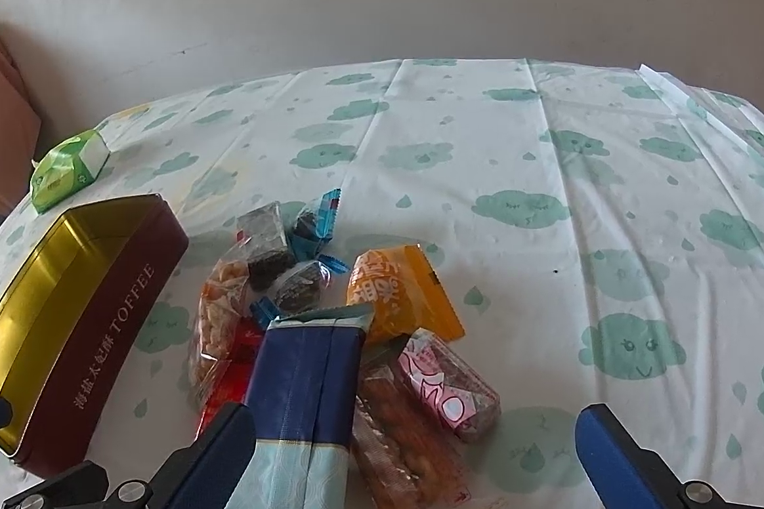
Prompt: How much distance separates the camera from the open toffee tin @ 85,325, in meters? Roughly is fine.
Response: 0.20 meters

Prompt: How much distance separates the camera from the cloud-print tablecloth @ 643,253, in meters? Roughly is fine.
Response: 0.25 meters

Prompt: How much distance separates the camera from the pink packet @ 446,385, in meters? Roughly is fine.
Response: 0.17 meters

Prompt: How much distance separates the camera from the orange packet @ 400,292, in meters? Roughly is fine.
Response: 0.21 meters

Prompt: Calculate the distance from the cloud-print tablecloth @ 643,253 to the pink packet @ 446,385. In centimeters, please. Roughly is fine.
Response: 18 centimeters

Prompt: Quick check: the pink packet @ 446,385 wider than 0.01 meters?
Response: yep

